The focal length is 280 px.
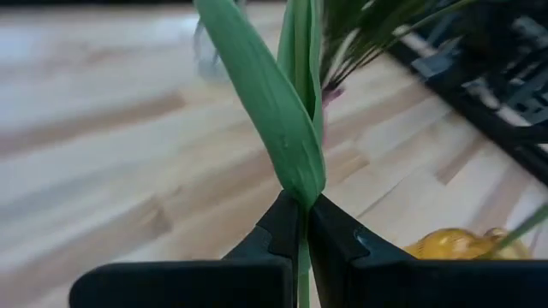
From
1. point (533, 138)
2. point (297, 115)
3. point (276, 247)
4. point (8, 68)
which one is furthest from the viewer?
point (533, 138)

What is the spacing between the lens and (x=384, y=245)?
6.4 centimetres

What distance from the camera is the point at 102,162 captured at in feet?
0.882

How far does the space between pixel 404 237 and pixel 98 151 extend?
13.67 inches

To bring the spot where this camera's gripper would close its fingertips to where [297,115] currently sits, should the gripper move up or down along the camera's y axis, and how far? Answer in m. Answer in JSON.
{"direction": "up", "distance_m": 0.033}

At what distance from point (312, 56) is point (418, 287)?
0.086 meters

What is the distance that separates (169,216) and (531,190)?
572 millimetres

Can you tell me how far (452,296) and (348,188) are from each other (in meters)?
0.317

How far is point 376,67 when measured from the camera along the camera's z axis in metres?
0.558

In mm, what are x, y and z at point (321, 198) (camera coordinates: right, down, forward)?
(16, 15, 97)

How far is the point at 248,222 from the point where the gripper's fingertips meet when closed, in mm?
179

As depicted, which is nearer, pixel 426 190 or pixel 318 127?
pixel 318 127

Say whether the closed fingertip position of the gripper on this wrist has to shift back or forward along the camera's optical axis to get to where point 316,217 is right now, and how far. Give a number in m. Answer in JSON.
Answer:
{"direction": "back", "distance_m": 0.027}

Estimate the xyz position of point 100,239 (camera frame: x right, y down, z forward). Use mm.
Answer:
(-147, 69, 229)

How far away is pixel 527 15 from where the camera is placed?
33.5 centimetres

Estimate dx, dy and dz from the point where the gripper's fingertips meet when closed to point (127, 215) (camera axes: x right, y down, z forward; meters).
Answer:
(-0.144, 0.033, 0.137)

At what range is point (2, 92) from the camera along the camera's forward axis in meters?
0.280

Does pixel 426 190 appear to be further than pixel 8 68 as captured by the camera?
Yes

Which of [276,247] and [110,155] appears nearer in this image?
[276,247]

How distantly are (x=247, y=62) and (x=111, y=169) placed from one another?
23.4cm

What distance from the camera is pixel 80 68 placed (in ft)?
1.078

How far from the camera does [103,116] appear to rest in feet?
0.981

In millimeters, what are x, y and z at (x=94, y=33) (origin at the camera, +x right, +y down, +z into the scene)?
(-245, -165, 368)

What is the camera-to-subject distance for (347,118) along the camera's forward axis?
428 mm

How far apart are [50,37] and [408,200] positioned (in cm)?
50.1

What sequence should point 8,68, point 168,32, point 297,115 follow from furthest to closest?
point 168,32
point 8,68
point 297,115

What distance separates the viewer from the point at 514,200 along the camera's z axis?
435 millimetres
